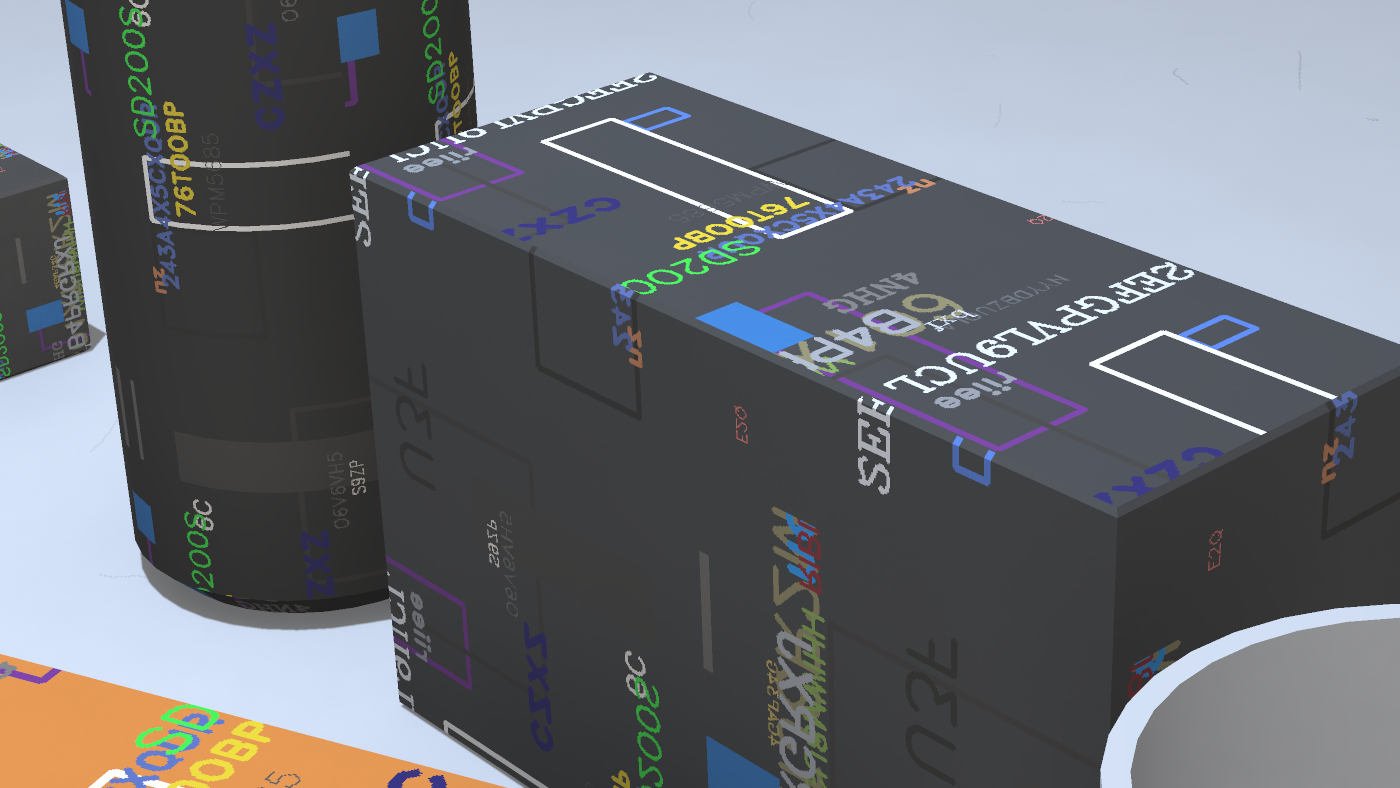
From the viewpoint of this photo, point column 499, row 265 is 40.3 centimetres away.
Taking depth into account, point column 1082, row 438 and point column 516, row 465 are 10.7 centimetres apart.
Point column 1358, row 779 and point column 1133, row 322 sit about 7.3 centimetres from each other.
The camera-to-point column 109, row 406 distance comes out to 57.3 centimetres.
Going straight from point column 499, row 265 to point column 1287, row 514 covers 12.0 centimetres.
